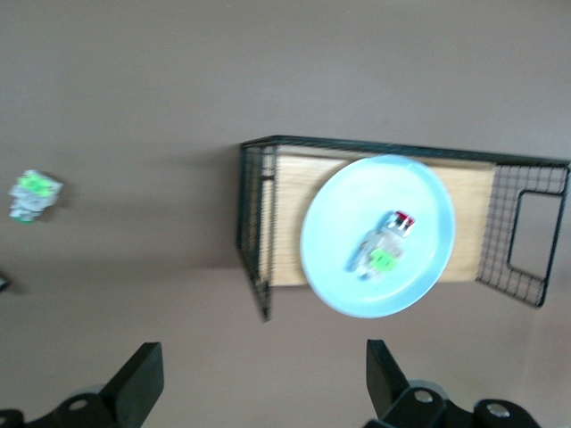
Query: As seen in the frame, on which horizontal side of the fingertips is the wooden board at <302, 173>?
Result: right
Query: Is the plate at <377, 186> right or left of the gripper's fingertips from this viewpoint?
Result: right
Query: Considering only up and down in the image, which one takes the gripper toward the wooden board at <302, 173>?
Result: up
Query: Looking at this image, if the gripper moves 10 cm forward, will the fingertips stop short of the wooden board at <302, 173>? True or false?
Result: true
